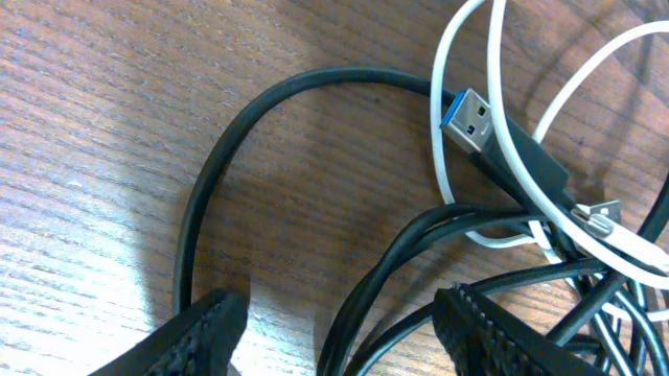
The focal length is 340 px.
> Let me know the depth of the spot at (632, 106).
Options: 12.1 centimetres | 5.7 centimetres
12.1 centimetres
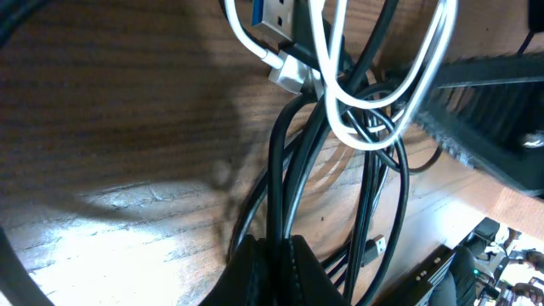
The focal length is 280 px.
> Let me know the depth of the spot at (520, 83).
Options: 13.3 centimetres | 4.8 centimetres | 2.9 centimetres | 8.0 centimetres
13.3 centimetres
